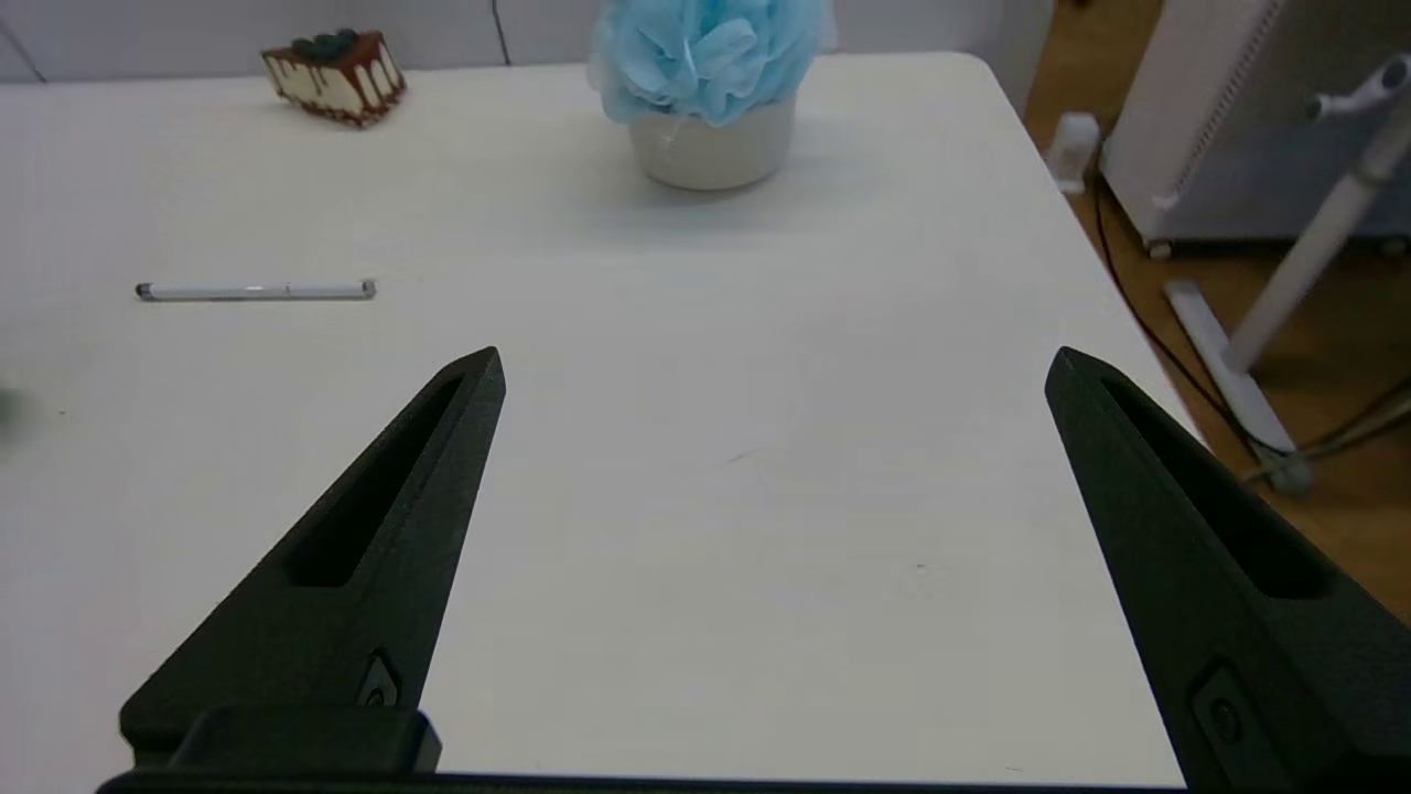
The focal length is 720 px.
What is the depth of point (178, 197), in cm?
48.9
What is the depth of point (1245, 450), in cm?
125.9
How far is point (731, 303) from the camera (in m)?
0.394
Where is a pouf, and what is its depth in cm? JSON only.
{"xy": [706, 53], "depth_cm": 36.9}
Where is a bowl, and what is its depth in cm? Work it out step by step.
Location: (712, 152)
Edges: (635, 157), (791, 140)
Size in pixels = √((791 - 635)² + (157 - 140)²) = 157 px
Physical size ≈ 10.0 cm
Distance = focal length · physical size / size in pixels = 720 · 10.0 / 157 = 45.9 cm
